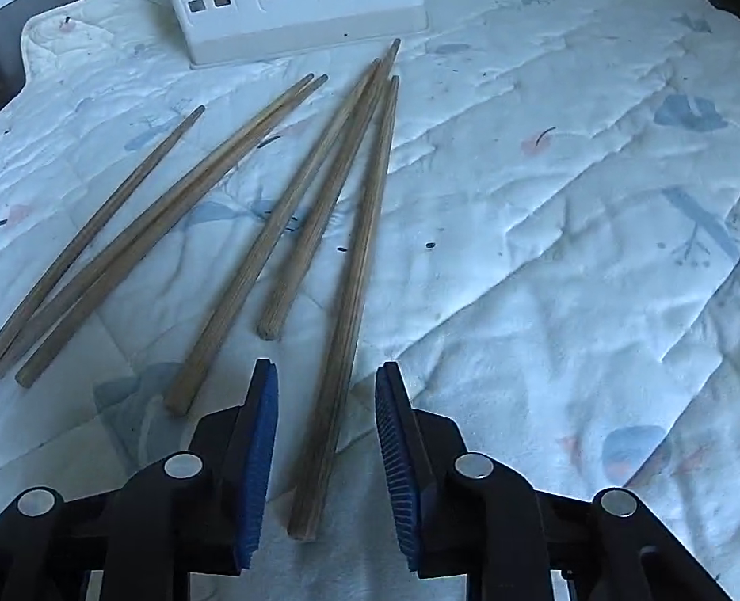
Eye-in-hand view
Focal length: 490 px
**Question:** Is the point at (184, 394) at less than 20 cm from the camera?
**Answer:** yes

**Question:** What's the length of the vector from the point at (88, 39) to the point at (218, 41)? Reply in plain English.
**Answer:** I'd say 26.2 cm.

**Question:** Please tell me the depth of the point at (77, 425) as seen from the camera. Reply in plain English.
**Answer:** I'd estimate 14.1 cm.

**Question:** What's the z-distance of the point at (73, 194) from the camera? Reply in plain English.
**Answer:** It's about 24.1 cm away.

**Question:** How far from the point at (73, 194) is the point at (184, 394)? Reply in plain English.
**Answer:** 17.5 cm or so.

